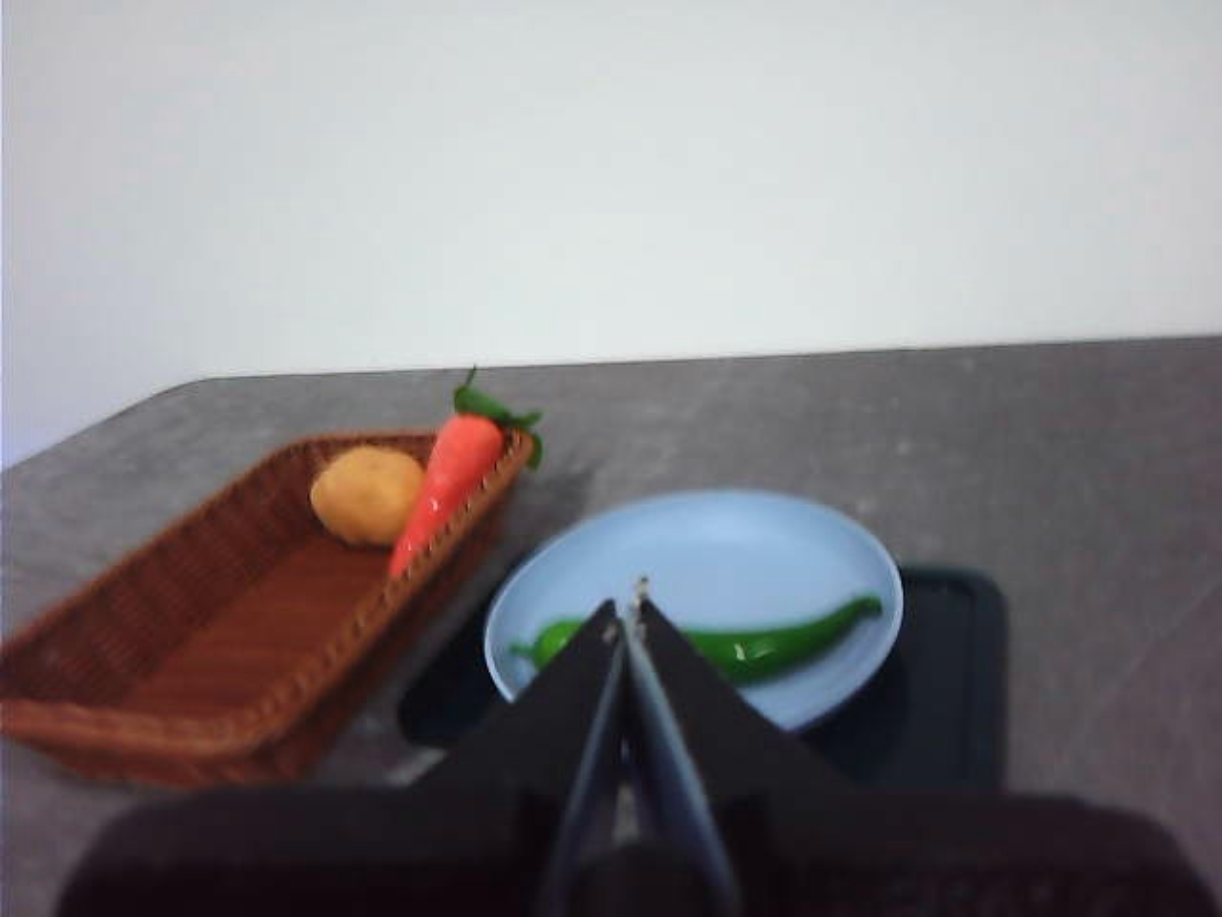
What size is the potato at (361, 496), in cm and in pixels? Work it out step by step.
Actual size ≈ 6.0 cm
Edge pixels: (343, 539), (382, 448)
Size in pixels = √((382 − 343)² + (539 − 448)²) = 99 px
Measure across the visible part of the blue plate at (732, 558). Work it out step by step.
Actual size ≈ 19.2 cm
Edge pixels: (506, 580), (899, 623)
Size in pixels = √((899 − 506)² + (623 − 580)²) = 395 px
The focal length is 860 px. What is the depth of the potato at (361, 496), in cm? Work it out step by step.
Distance from the camera = focal length × actual size ÷ size in pixels = 860 × 6.0 ÷ 99 = 52.1 cm
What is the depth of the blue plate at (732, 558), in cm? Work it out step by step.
Distance from the camera = focal length × actual size ÷ size in pixels = 860 × 19.2 ÷ 395 = 41.8 cm
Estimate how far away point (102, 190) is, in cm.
89.7
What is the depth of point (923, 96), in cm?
63.5
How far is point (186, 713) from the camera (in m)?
0.417
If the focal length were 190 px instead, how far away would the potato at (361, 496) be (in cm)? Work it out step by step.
Distance from the camera = focal length × actual size ÷ size in pixels = 190 × 6.0 ÷ 99 = 11.5 cm
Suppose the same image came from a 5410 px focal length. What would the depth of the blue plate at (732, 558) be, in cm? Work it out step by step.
Distance from the camera = focal length × actual size ÷ size in pixels = 5410 × 19.2 ÷ 395 = 263.0 cm
